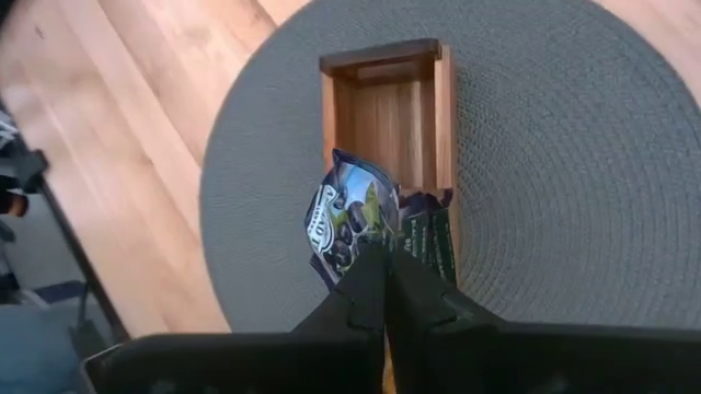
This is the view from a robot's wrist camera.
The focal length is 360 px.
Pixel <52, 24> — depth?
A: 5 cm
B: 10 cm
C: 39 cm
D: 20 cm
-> C
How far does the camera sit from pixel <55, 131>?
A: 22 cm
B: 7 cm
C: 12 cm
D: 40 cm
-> D
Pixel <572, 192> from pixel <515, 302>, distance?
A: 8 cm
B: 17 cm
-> A
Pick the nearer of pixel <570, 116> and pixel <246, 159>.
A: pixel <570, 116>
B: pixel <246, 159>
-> A
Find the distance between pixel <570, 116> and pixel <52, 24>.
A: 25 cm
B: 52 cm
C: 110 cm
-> B
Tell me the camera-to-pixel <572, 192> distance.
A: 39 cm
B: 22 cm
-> B
